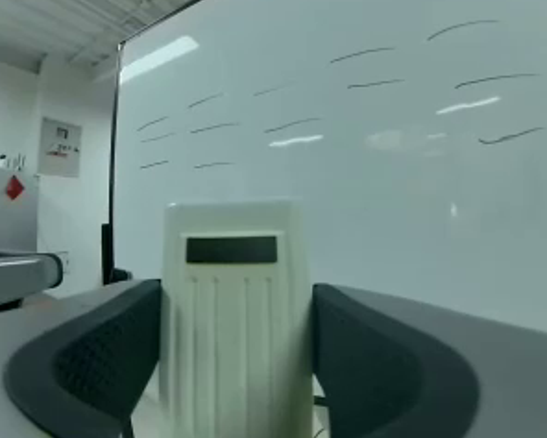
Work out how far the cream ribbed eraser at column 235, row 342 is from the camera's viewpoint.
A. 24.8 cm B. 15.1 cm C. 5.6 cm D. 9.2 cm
D. 9.2 cm

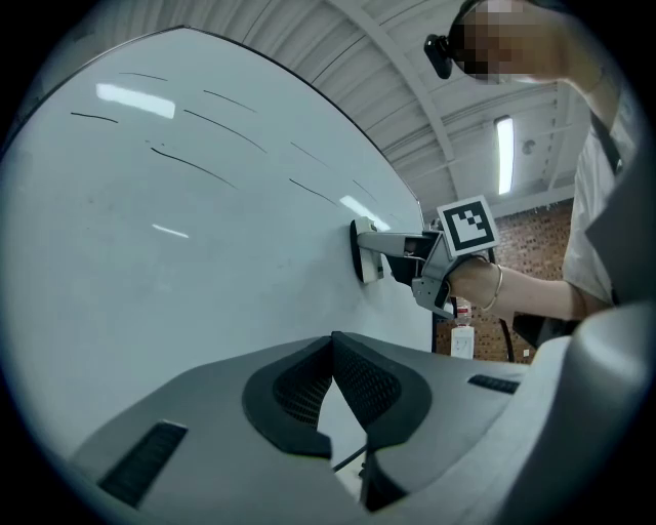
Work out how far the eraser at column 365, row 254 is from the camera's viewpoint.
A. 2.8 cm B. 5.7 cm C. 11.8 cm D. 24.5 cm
D. 24.5 cm

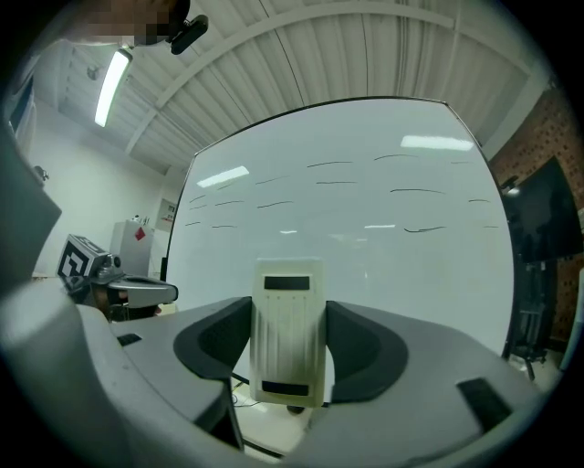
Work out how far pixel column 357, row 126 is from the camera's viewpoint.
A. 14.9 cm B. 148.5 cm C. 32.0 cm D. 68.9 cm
C. 32.0 cm

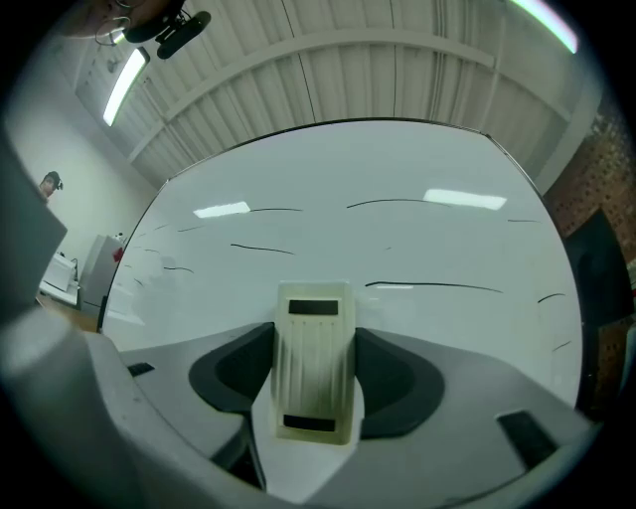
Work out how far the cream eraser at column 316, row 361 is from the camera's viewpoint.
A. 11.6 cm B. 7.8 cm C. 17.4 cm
B. 7.8 cm

